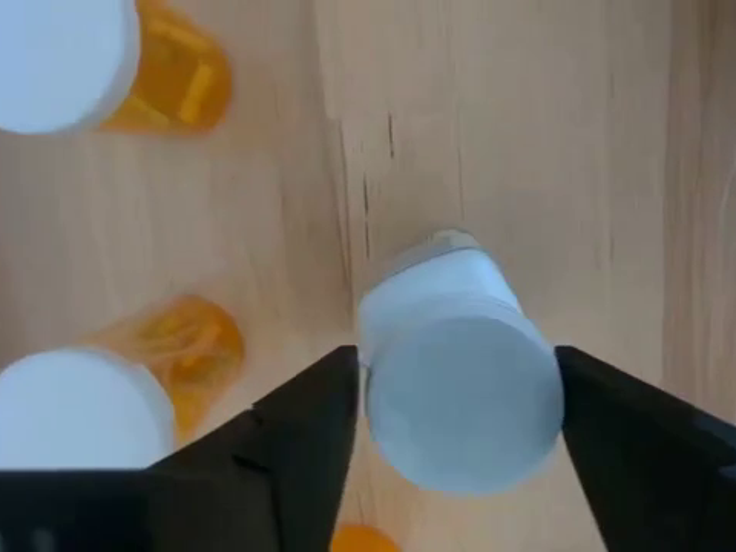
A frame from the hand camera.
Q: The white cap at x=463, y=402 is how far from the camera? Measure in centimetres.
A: I'd say 9.4 centimetres.
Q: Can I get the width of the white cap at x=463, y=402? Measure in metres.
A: Roughly 0.037 metres.
